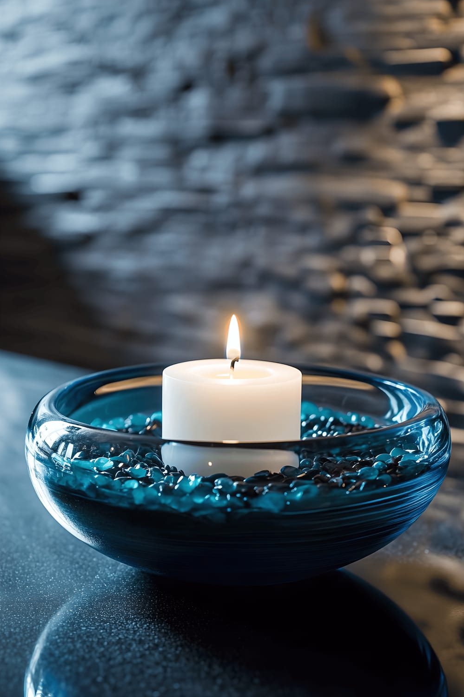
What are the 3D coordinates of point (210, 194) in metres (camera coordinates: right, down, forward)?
(-0.04, -0.28, 1.22)

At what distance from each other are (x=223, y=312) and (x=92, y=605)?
0.92m

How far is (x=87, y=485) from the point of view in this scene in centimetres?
32

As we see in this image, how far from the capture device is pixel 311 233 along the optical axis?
1.10m

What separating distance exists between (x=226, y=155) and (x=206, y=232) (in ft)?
0.48

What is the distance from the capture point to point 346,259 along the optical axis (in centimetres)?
106

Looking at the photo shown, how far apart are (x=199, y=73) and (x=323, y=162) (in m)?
0.30

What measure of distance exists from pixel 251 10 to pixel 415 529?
3.03ft

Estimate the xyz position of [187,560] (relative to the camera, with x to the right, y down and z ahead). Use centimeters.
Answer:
(-2, 10, 31)

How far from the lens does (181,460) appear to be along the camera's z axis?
0.31 m

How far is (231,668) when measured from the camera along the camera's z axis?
296 mm

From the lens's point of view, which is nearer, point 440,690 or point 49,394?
point 440,690

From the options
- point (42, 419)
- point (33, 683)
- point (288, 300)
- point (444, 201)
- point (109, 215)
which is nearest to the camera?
point (33, 683)

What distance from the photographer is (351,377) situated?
479 mm

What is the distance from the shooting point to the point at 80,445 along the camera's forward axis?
0.33 metres

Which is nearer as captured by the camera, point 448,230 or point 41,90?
point 448,230

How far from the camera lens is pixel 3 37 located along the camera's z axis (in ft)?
4.83

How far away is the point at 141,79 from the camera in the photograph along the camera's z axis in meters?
1.27

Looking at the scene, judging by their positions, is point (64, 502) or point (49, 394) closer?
point (64, 502)

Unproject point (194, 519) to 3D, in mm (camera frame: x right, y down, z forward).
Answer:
(-16, 75, 298)

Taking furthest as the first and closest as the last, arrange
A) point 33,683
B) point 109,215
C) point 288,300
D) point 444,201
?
point 109,215, point 288,300, point 444,201, point 33,683

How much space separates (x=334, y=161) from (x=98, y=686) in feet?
2.96

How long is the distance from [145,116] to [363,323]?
0.59 meters
